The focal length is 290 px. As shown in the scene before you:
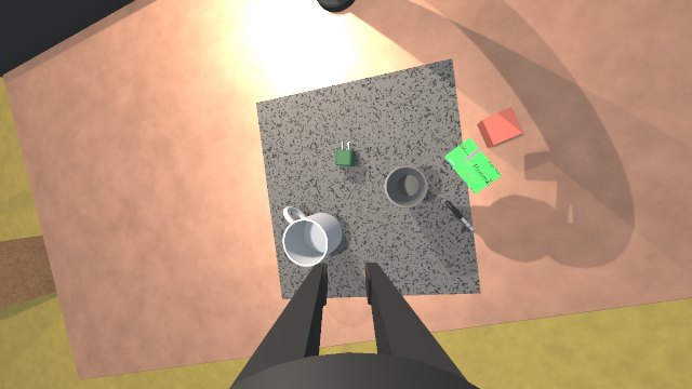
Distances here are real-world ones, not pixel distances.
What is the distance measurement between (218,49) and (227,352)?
26.79 inches

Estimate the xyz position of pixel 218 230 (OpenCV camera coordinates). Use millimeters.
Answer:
(-287, 82, 649)

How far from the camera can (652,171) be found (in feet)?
1.472

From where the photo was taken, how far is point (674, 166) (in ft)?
1.450

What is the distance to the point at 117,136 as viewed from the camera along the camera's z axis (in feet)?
2.320

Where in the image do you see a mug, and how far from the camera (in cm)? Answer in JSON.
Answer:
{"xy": [309, 237], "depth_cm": 59.1}

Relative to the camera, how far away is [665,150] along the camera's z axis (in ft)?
1.455

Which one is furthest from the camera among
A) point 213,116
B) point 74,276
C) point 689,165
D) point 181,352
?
point 74,276

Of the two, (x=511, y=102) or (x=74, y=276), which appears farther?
(x=74, y=276)

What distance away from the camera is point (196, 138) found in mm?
651

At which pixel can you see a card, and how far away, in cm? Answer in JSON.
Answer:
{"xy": [473, 165], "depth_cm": 51.1}

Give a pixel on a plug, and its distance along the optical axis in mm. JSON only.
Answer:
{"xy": [458, 214], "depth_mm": 512}

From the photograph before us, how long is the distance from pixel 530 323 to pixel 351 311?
91.3 cm

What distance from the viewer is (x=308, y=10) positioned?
572mm

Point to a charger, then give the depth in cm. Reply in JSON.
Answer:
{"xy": [345, 156], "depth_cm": 53.1}

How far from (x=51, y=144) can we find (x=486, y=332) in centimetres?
155.4

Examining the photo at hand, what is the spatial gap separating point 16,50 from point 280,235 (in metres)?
0.832

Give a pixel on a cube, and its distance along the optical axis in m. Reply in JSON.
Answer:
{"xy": [500, 128], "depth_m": 0.457}

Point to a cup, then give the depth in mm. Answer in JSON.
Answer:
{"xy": [406, 186], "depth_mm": 538}

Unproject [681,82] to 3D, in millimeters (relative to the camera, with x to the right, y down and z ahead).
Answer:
(507, -169, 435)

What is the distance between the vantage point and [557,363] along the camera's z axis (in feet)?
3.581

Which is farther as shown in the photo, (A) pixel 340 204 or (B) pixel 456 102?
(A) pixel 340 204

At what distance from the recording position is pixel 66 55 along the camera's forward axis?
735mm
